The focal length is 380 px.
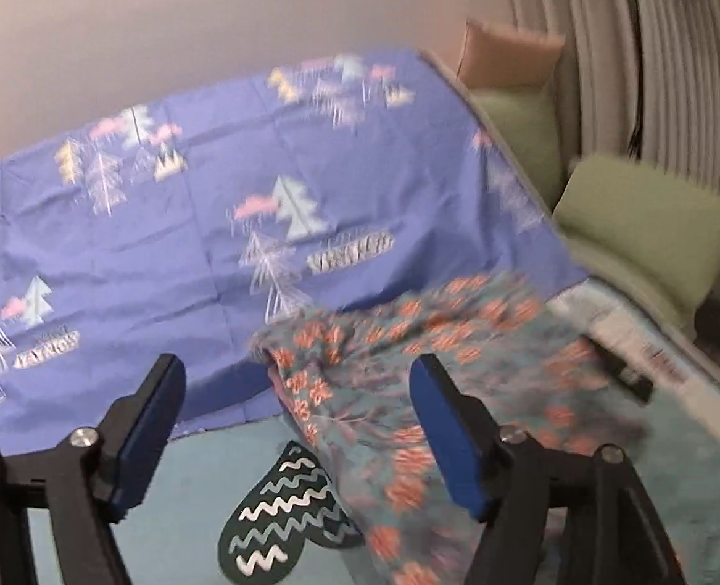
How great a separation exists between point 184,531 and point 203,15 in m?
1.129

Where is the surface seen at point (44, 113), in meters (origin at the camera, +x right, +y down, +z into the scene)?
(-0.843, -0.484, 0.674)

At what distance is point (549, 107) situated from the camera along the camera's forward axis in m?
1.093

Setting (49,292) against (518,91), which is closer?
(49,292)

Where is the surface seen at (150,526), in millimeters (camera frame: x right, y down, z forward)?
(-183, 227, 266)

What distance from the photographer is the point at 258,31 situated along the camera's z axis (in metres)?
0.847

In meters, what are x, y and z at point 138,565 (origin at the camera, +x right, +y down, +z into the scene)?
(-0.178, 0.249, 0.225)

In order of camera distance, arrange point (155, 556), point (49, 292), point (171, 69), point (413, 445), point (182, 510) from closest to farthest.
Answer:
point (413, 445), point (155, 556), point (182, 510), point (49, 292), point (171, 69)

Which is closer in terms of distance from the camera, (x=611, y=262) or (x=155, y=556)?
(x=155, y=556)

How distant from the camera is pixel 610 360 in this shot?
469mm

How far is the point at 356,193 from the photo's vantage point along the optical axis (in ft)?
2.552

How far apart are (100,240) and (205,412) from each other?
467 millimetres

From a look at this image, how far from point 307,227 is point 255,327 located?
240 mm

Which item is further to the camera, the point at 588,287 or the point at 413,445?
the point at 588,287

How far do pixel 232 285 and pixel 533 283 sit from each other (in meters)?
0.578

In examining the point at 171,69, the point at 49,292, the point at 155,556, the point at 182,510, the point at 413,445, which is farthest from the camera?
the point at 171,69

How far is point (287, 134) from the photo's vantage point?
31.90 inches

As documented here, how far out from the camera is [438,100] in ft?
3.068

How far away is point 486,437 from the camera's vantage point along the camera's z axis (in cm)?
8.2

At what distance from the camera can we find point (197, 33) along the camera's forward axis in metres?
0.781

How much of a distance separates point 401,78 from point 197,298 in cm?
81.6

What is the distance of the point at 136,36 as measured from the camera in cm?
70.9

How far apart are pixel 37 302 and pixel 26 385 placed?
0.685 feet
